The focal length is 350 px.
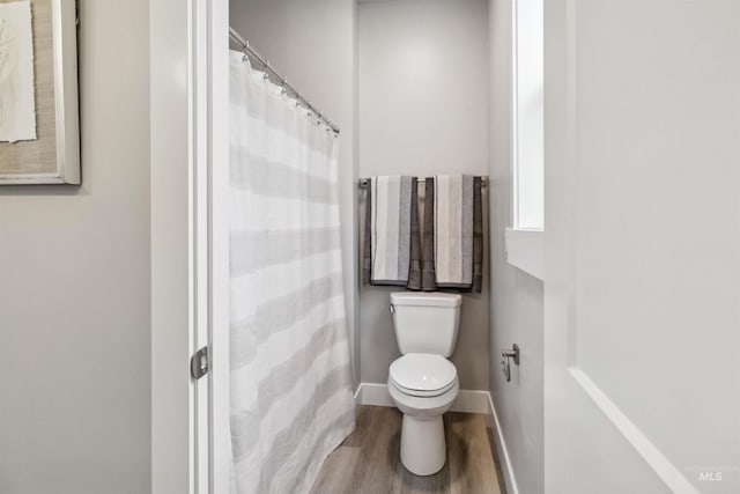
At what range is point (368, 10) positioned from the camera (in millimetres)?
2320

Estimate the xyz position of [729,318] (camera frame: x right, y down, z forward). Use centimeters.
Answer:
(26, 5, 25)

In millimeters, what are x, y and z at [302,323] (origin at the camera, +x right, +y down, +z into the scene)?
(-302, 341, 1579)

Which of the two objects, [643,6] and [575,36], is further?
[575,36]

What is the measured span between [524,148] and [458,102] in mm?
1011

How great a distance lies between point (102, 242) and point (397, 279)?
5.43 ft

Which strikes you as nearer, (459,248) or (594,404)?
(594,404)

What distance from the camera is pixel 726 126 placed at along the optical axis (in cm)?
25

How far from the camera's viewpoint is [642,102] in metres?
0.34

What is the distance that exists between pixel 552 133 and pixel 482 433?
1.92m

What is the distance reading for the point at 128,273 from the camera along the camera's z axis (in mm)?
760

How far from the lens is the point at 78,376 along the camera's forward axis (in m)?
0.79

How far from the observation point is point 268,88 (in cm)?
131

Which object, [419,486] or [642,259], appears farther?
[419,486]

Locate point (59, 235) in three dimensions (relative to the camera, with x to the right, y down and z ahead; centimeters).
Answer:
(-70, -3, 79)

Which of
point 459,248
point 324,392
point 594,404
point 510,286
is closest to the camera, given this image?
point 594,404

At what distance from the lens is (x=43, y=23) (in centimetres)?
75

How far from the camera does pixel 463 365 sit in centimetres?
229

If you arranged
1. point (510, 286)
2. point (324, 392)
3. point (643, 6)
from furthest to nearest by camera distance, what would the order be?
1. point (324, 392)
2. point (510, 286)
3. point (643, 6)

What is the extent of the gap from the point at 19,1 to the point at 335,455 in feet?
6.52

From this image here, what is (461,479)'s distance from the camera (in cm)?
163

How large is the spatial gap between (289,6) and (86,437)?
238 cm

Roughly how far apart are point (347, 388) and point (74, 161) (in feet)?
5.46
